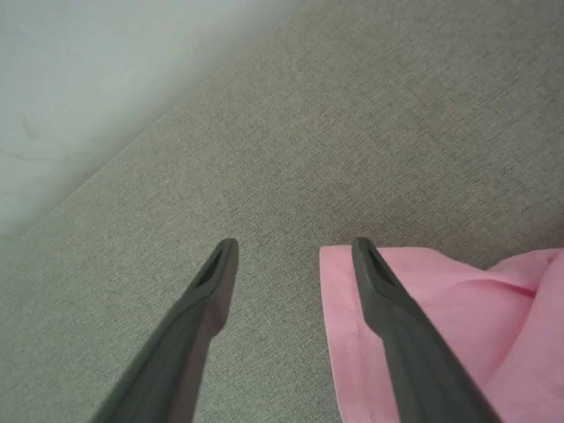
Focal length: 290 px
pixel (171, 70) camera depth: 35 cm
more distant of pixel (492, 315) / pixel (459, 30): Pixel (459, 30)
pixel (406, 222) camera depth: 18 cm
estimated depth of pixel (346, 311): 18 cm
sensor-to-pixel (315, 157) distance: 22 cm
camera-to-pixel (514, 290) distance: 15 cm
